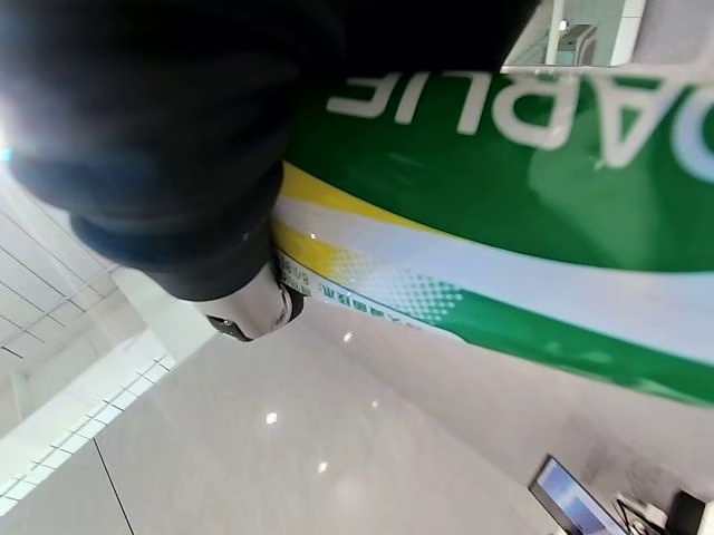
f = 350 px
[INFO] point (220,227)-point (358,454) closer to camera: Point (220,227)
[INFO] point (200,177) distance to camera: 63 mm
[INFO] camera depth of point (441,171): 76 mm
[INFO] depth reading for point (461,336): 86 mm
